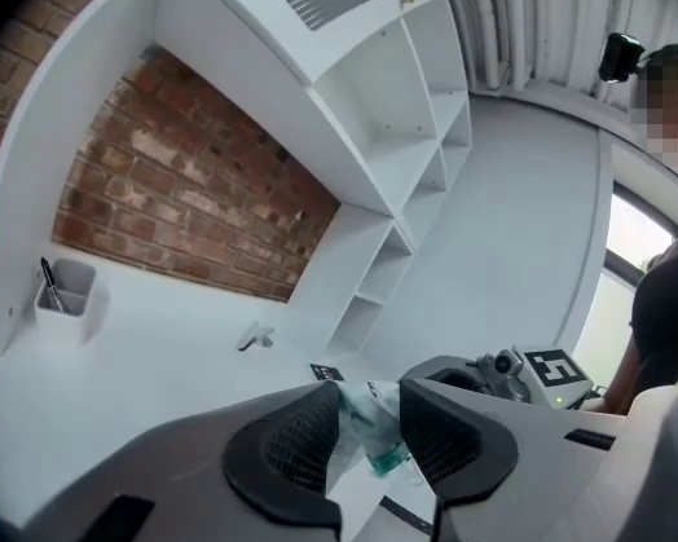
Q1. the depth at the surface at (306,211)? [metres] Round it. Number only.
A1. 0.72

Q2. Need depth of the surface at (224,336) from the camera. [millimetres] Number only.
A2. 461

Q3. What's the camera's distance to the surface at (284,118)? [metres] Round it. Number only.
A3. 0.35

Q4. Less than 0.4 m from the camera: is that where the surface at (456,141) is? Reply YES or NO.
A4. NO

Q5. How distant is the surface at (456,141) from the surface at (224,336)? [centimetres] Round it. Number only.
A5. 123

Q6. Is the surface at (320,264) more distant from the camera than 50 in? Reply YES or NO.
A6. NO

